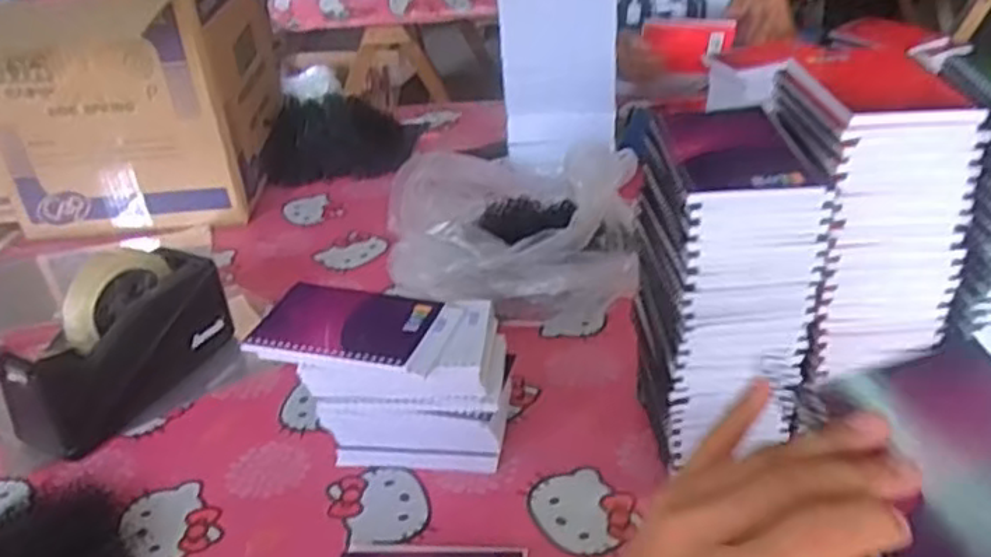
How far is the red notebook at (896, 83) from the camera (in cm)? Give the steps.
Opposite edges: (785, 70), (982, 118)
Actual size ≈ 13.2 cm
Apparent size = √((982 - 785)² + (118 - 70)²) = 203 px
Focal length ≈ 820 px
Depth = focal length × actual size / apparent size = 820 × 13.2 / 203 = 53.3 cm
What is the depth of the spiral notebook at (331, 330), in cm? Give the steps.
Opposite edges: (241, 347), (445, 305)
Actual size ≈ 15.1 cm
Apparent size = √((445 - 241)² + (347 - 305)²) = 208 px
Depth = focal length × actual size / apparent size = 820 × 15.1 / 208 = 59.5 cm
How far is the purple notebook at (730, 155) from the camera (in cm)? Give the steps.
Opposite edges: (658, 115), (825, 181)
Actual size ≈ 11.7 cm
Apparent size = √((825 - 658)² + (181 - 115)²) = 180 px
Depth = focal length × actual size / apparent size = 820 × 11.7 / 180 = 53.3 cm
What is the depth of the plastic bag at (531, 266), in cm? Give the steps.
Opposite edges: (388, 229), (634, 229)
Actual size ≈ 25.9 cm
Apparent size = 634 - 388 = 246 px
Depth = focal length × actual size / apparent size = 820 × 25.9 / 246 = 86.3 cm
